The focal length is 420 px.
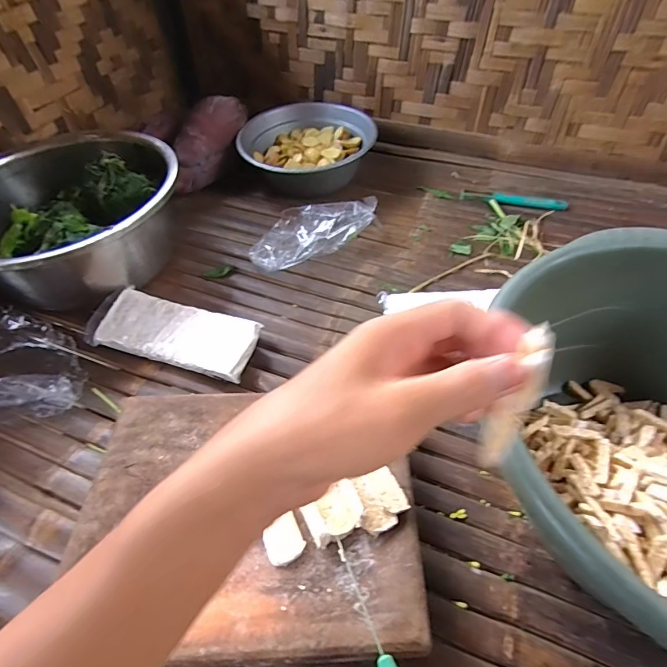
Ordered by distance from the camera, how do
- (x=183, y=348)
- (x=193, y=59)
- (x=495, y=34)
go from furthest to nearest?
(x=193, y=59)
(x=495, y=34)
(x=183, y=348)

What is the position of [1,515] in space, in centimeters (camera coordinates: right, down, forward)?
(-31.7, 17.5, 39.9)

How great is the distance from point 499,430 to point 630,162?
2.400 ft

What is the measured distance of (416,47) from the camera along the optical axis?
71.3 centimetres

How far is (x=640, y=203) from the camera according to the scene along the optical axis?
697 mm

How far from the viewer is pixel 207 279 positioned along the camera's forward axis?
61.0 centimetres

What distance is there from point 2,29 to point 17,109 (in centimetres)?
9.7

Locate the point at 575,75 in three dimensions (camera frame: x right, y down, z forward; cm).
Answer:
(38.1, -40.6, 65.5)

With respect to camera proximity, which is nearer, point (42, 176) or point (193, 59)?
point (42, 176)

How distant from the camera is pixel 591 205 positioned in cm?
69.8

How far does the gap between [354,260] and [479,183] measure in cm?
30.9

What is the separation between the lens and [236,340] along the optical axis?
1.647 feet

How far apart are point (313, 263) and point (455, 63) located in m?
0.437

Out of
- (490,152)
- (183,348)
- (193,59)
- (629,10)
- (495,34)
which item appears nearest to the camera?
(183,348)

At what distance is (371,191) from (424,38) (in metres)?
0.262

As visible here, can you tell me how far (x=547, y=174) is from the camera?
75.3 cm

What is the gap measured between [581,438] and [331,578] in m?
0.244

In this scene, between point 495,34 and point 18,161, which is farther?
point 495,34

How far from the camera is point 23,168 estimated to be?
612mm

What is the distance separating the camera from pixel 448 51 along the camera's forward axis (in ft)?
2.298

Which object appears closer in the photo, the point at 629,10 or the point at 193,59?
the point at 629,10

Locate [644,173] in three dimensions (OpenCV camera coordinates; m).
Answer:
(0.523, -0.269, 0.700)

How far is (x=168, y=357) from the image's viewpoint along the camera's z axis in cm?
49.3
